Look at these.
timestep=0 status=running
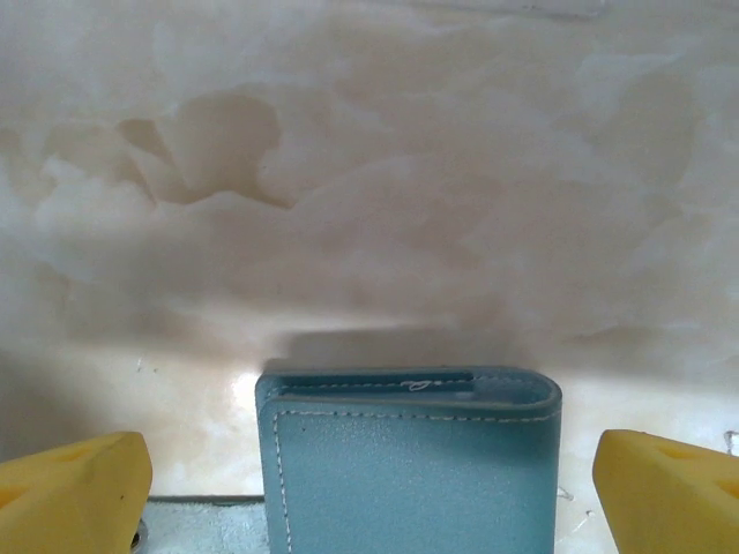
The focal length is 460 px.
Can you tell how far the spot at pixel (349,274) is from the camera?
Close to 4.6 inches.
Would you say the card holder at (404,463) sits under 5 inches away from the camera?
Yep
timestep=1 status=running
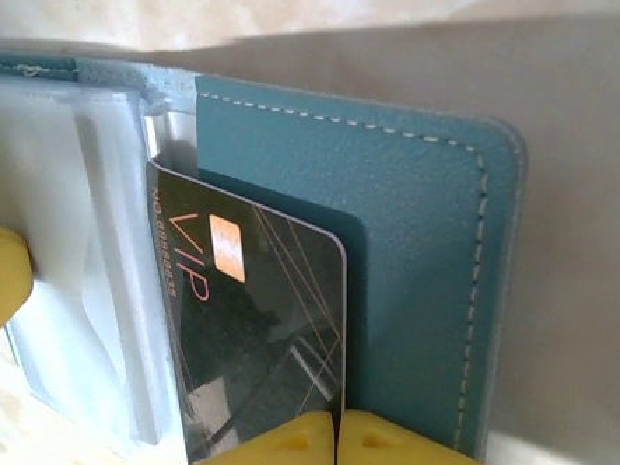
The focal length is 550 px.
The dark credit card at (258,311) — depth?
Around 3.8 inches.
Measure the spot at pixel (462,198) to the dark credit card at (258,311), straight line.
Close to 1.7 inches.
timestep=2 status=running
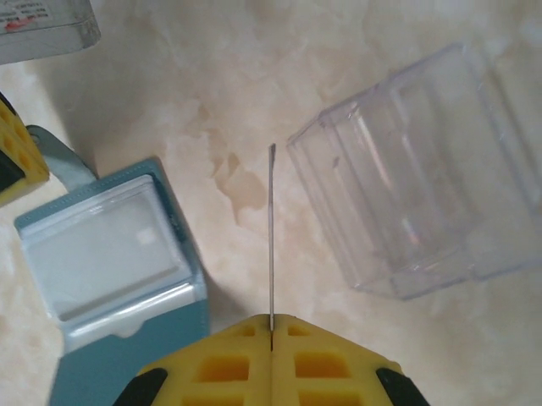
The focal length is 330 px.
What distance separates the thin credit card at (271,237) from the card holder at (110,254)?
That's roughly 4.0 inches.
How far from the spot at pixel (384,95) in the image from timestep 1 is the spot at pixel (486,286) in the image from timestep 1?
Just about 1.3 inches.
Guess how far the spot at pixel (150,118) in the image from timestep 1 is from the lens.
Roughly 4.2 inches.
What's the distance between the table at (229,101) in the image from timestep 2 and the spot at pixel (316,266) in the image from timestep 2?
That's roughly 4.6 inches.
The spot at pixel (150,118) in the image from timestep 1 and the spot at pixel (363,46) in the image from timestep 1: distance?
Close to 1.8 inches.
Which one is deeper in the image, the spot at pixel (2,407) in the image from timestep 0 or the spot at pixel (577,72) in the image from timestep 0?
The spot at pixel (2,407) in the image from timestep 0 is more distant.
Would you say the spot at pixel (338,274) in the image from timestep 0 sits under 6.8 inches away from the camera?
Yep
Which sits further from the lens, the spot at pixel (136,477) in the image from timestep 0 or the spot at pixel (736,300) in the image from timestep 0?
The spot at pixel (736,300) in the image from timestep 0, it's more distant.
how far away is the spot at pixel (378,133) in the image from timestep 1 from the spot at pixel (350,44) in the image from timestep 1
Best guess: 0.8 inches.
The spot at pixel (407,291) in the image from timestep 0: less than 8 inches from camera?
Yep
